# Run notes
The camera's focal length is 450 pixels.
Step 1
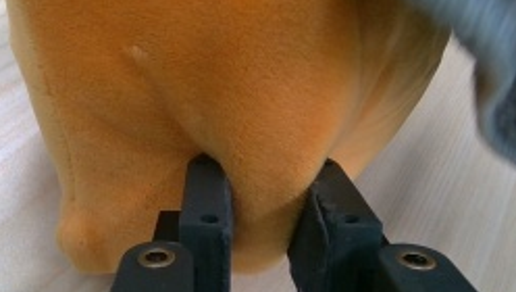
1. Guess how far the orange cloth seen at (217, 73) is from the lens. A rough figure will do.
3 inches
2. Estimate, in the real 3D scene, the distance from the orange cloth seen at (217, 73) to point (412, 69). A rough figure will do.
2 inches
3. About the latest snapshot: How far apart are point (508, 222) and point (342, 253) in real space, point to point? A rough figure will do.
7 inches
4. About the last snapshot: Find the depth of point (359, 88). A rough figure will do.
4 inches
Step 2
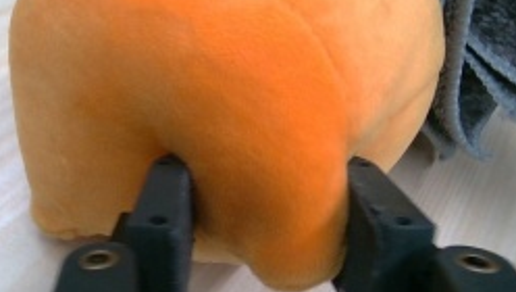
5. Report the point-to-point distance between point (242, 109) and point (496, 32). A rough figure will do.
6 inches
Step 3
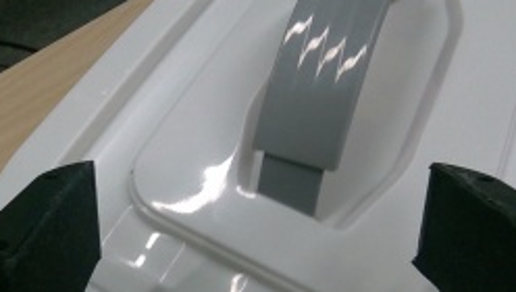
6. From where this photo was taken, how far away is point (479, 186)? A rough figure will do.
4 inches
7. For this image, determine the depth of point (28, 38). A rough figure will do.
50 inches
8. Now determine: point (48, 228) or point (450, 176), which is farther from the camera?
point (450, 176)
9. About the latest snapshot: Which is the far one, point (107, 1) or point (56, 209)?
point (107, 1)
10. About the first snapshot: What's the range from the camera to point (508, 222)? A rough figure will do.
9 inches
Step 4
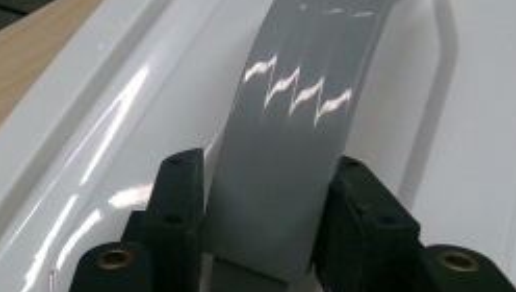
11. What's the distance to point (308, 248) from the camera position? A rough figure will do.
4 inches
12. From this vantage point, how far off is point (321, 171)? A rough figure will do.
4 inches
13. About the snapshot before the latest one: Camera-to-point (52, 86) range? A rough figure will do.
13 inches
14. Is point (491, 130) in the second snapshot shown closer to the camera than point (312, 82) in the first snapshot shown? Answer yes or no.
no
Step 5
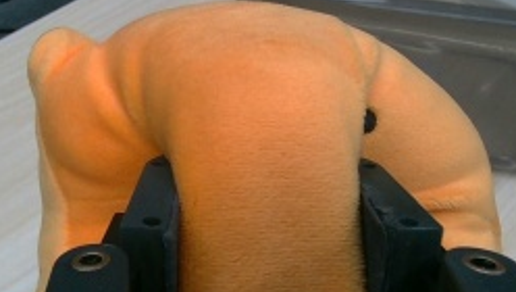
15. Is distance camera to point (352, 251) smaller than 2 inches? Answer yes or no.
no
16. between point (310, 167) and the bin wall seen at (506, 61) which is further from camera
the bin wall seen at (506, 61)
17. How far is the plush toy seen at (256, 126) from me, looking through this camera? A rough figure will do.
3 inches
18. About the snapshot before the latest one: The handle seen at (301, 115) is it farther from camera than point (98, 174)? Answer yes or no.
no
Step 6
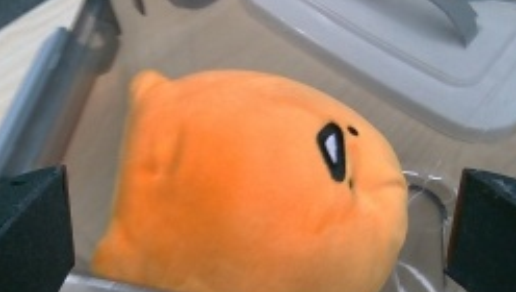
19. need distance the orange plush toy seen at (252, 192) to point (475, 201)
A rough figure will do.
4 inches
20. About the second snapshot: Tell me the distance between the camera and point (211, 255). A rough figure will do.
4 inches
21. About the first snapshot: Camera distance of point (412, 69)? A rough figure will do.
4 inches
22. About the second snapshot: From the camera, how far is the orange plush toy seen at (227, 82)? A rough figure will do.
3 inches
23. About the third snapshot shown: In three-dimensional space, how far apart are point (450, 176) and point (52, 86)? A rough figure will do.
12 inches
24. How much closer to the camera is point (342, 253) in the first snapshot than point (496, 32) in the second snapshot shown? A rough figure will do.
4 inches
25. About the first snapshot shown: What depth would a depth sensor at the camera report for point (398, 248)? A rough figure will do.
3 inches
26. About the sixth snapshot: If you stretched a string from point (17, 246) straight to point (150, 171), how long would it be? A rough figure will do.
5 inches
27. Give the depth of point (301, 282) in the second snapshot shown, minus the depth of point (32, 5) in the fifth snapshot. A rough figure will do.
-55 inches
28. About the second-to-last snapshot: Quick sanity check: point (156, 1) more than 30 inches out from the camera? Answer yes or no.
no
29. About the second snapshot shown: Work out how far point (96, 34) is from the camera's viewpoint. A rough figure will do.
3 inches
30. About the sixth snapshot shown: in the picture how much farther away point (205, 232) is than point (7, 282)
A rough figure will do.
4 inches
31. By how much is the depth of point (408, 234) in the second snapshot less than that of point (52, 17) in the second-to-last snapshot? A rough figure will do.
14 inches
